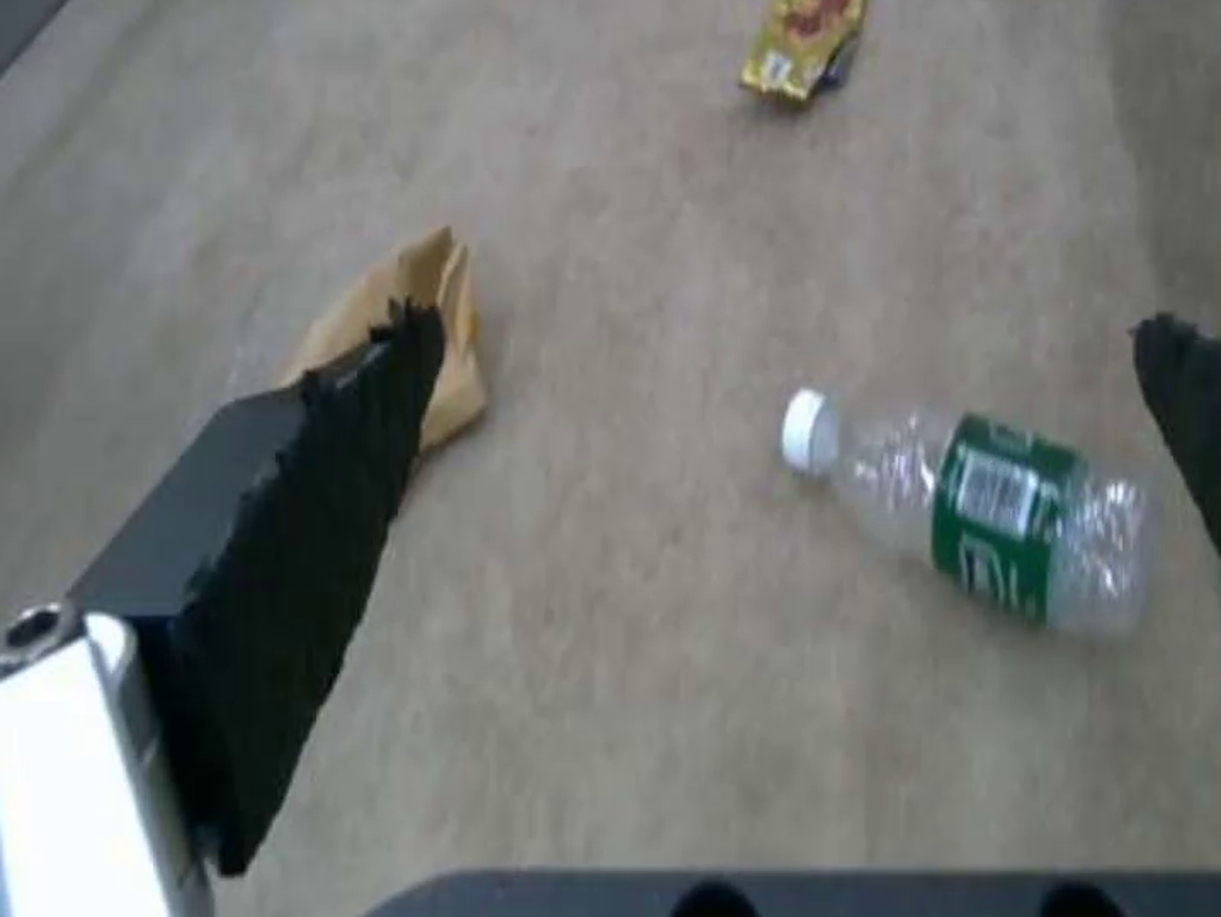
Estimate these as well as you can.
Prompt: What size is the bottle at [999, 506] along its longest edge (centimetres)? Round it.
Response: I make the bottle at [999, 506] about 18 cm.

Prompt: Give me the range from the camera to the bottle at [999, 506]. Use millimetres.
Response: 360 mm from the camera.

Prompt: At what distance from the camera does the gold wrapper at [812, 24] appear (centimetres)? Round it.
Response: Somewhere near 65 cm.

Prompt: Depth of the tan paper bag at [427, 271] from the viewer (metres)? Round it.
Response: 0.52 m or so.

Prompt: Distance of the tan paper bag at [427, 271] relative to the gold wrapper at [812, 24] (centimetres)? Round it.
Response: Straight line: 33 cm.

